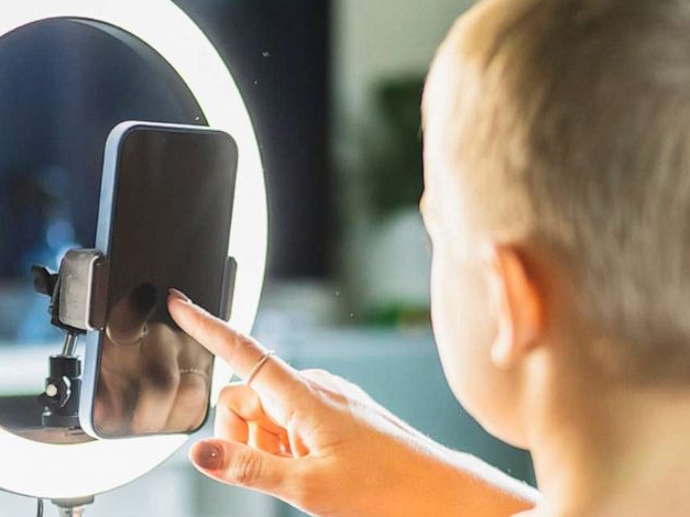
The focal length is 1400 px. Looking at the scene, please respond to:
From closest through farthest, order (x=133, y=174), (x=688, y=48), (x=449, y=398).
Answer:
(x=688, y=48) → (x=133, y=174) → (x=449, y=398)

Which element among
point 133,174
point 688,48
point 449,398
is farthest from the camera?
point 449,398

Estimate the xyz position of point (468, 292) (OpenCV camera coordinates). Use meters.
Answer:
(0.06, 0.02, 0.63)

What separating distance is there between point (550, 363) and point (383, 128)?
2269 mm

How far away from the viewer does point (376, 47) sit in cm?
295

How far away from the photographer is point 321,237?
9.31ft

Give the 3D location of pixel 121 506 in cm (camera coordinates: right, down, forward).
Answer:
(-35, 39, 226)

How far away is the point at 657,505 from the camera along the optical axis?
0.60 m

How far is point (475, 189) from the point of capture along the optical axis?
1.97 ft

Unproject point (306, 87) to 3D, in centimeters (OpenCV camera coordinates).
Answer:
(-7, -34, 282)

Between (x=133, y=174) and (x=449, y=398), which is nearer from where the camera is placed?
(x=133, y=174)

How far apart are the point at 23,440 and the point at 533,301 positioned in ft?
1.01

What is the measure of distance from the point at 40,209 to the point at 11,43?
0.95 feet

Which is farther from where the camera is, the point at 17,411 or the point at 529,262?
the point at 17,411

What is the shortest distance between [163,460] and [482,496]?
0.65 ft

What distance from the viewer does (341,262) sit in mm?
2881

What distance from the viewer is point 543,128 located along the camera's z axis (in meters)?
0.57

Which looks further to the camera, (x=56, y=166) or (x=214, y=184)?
(x=56, y=166)

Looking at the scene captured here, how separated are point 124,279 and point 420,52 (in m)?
2.34

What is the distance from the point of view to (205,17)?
2676 millimetres

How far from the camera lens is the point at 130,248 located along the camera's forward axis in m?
0.74

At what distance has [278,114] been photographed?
280 cm

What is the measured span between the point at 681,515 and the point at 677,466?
2 cm
